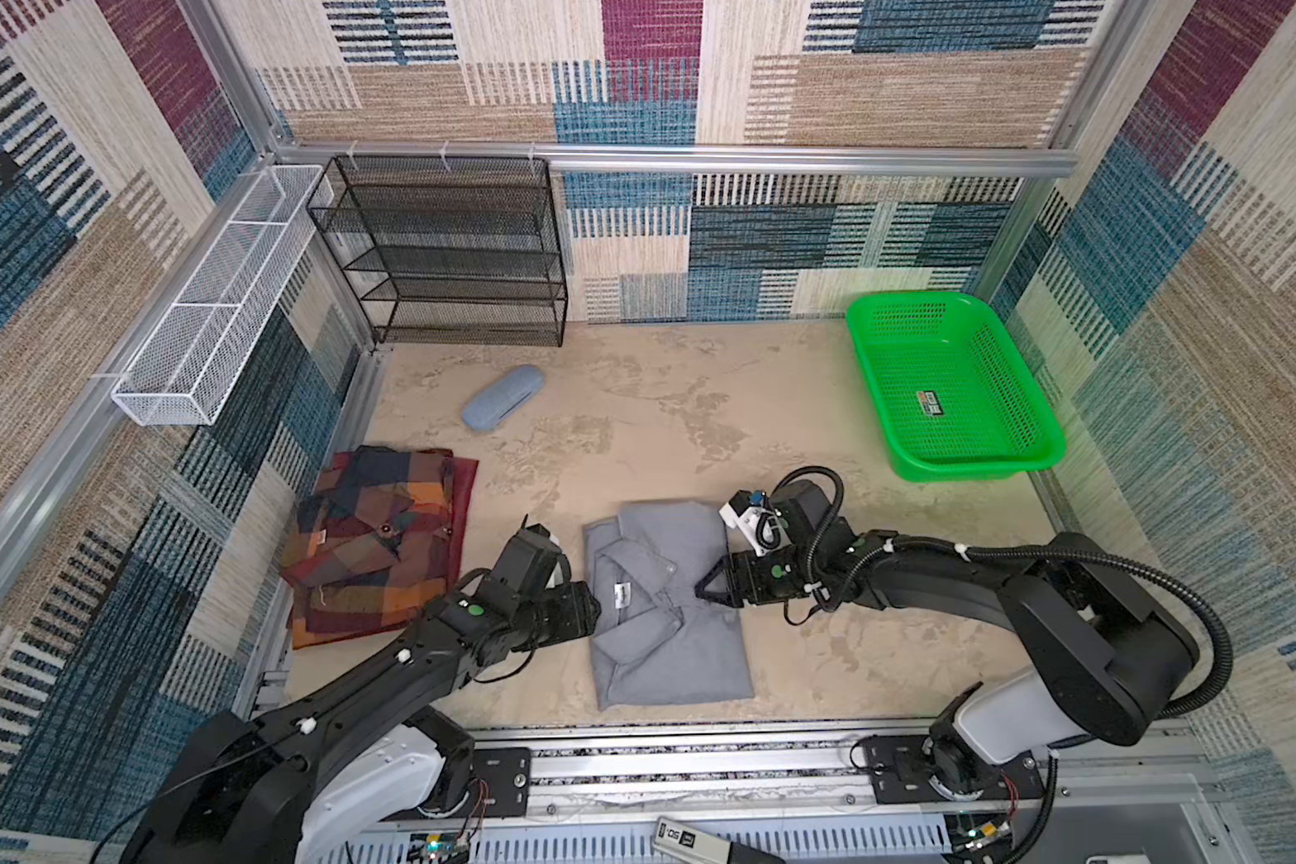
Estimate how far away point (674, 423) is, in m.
1.095
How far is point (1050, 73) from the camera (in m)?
0.906
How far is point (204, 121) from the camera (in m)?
0.826
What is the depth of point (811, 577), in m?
0.707
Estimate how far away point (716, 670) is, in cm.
79.5
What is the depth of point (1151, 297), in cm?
82.0
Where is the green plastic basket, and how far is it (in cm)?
(950, 396), 111.8 cm
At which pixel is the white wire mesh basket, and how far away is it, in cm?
(193, 355), 73.0 cm
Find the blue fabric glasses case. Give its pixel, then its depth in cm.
(518, 385), 111.3 cm
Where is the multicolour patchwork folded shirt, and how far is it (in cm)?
(326, 521), 91.9 cm
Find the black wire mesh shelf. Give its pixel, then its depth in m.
(435, 250), 1.131 m
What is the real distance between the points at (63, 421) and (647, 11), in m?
0.802
